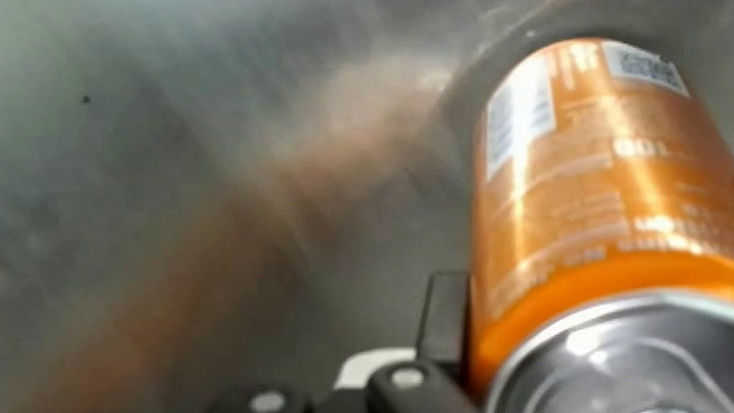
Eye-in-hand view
Question: is the surface at x=43, y=228 further away than 0.28 m from cam
(yes/no)
Answer: no

Question: Find the depth of the red can @ x=630, y=171. Use metres.
Answer: 0.143 m

